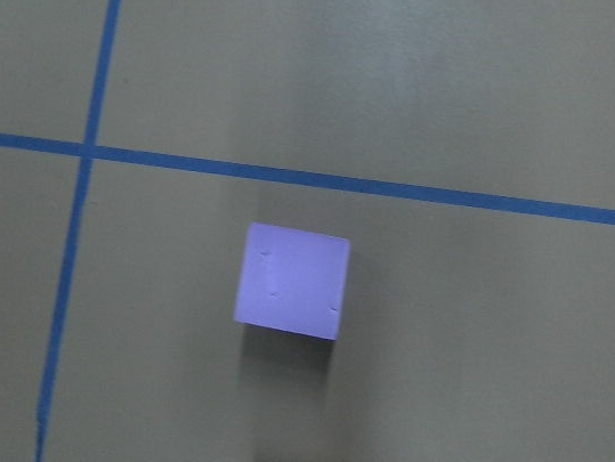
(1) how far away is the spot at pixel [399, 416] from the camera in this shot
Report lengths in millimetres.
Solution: 362
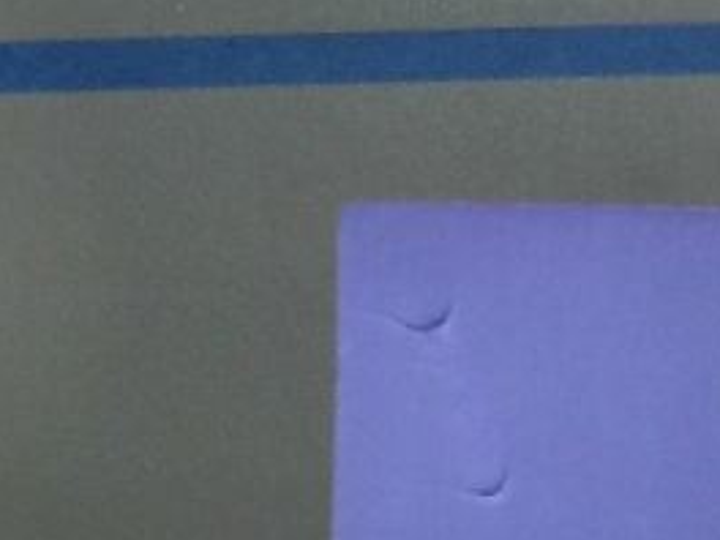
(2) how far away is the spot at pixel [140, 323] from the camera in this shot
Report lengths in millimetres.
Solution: 240
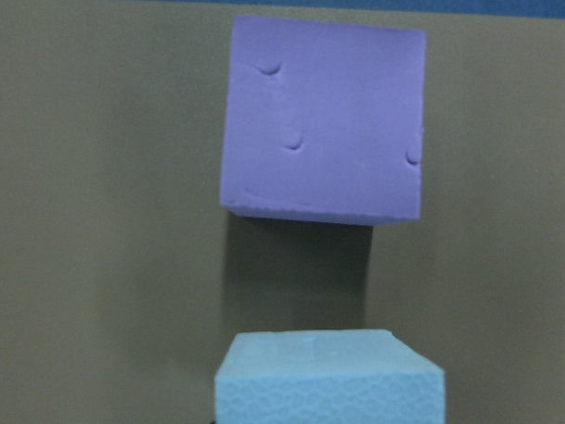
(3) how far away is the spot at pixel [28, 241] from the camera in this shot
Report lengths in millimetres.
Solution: 186
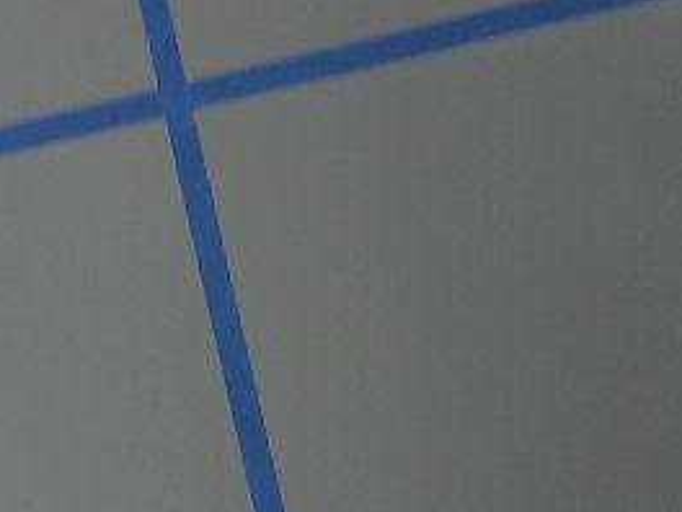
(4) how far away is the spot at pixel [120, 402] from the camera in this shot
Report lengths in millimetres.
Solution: 416
